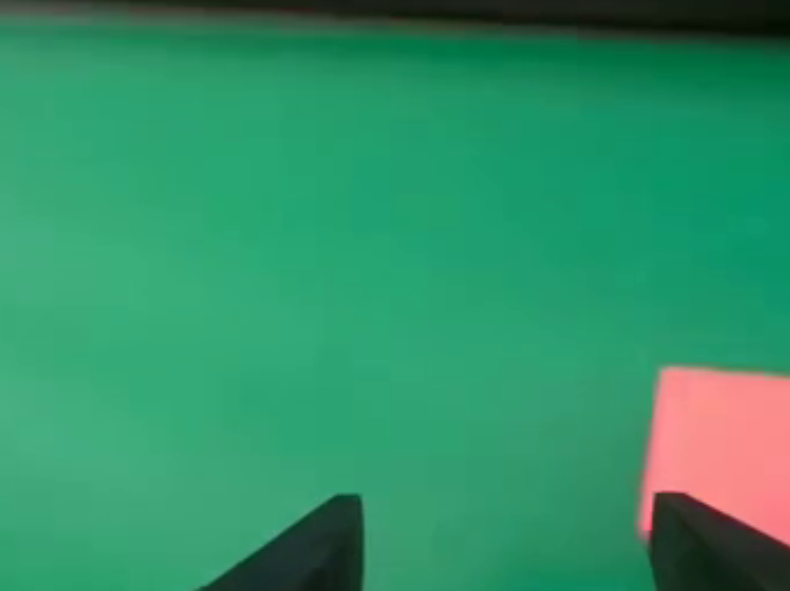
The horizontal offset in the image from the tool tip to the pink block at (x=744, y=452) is 0.04 metres to the right.
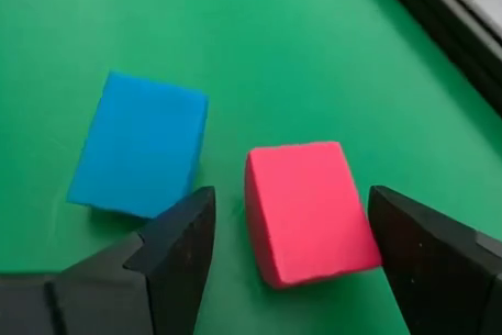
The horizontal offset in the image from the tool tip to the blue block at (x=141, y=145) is 0.04 metres to the left.
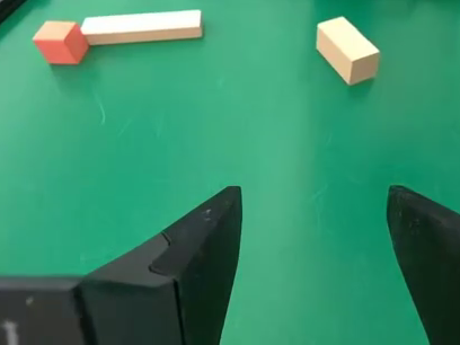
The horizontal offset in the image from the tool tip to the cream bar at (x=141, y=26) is 0.15 metres to the left.
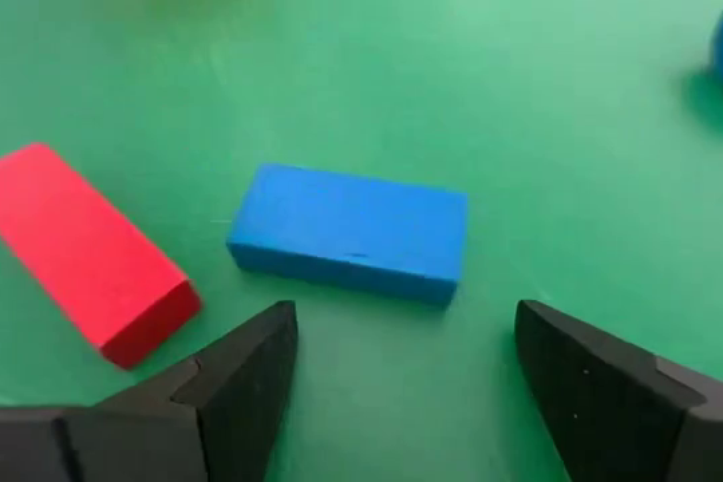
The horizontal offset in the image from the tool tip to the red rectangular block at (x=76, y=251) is 0.08 metres to the left.
